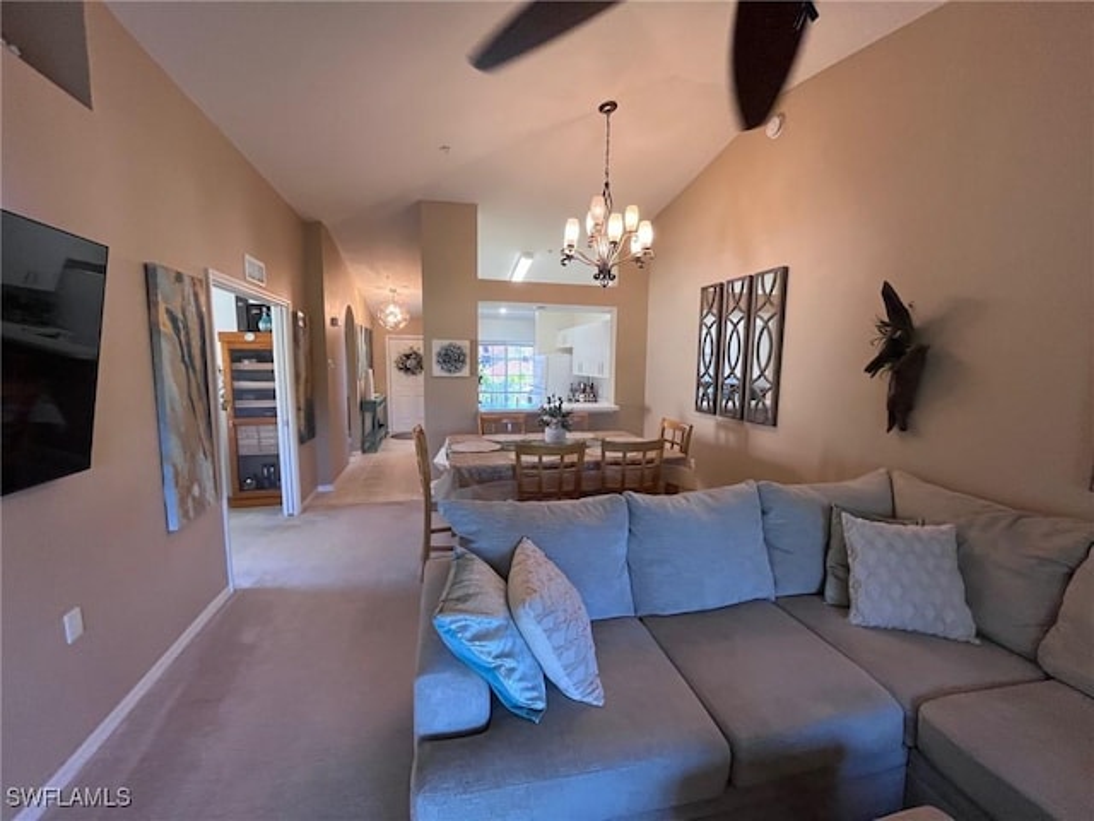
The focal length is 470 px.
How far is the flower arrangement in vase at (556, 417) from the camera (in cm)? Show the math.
Endpoints: (553, 395), (553, 444)
Real size ≈ 38.6 cm
Size in the image = 444 - 395 = 49 px
Distance = focal length * real size / size in the image = 470 * 38.6 / 49 = 370.2 cm
